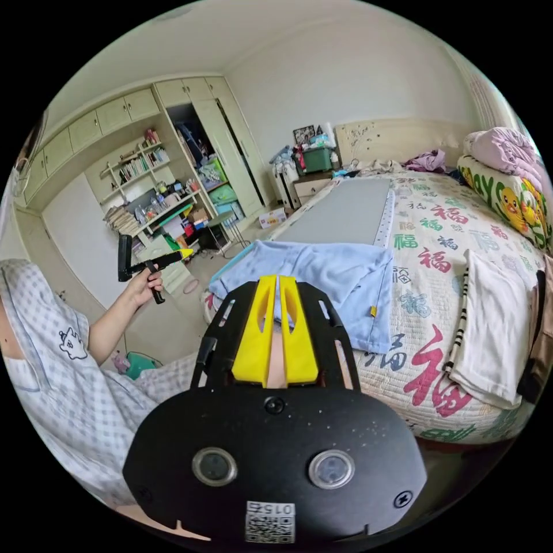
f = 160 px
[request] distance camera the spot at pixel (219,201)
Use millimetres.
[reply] 2697 millimetres
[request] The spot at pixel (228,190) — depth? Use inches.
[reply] 107.6 inches
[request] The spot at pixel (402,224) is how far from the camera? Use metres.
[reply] 0.670 metres
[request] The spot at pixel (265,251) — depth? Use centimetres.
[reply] 80.9 centimetres
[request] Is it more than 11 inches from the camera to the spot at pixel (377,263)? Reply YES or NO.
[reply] YES
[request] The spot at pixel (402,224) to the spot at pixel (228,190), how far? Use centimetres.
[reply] 295.2 centimetres
